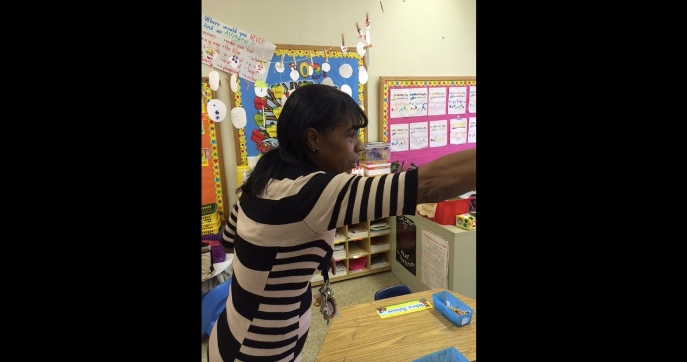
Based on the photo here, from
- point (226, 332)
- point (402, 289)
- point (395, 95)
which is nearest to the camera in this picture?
point (226, 332)

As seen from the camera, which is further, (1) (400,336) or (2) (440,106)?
(2) (440,106)

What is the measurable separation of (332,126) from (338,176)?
0.21m

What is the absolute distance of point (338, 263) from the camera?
3.37 metres

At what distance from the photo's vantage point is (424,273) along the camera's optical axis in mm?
2818

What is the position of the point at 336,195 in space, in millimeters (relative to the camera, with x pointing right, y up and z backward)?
(-15, -29, -697)

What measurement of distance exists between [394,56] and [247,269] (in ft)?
10.3

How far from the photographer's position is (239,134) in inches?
124

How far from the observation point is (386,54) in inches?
137

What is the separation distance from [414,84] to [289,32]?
137 cm

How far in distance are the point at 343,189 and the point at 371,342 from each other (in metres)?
0.89

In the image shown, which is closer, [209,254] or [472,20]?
[209,254]

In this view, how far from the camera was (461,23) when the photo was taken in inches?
149

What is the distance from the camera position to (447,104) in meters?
3.82

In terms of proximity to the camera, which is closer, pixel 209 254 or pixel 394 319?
pixel 394 319

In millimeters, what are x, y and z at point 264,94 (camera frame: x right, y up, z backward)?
(-703, 767, -3045)

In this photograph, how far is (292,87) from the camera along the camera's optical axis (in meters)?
3.21

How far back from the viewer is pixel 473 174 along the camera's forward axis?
23.8 inches

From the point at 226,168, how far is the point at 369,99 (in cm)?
156

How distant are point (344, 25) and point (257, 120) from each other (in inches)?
48.9

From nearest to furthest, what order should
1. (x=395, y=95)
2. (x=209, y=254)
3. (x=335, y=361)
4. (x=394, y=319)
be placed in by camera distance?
(x=335, y=361)
(x=394, y=319)
(x=209, y=254)
(x=395, y=95)

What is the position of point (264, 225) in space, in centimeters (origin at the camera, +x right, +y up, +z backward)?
(-18, -10, -78)

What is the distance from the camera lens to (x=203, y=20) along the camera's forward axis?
9.50ft
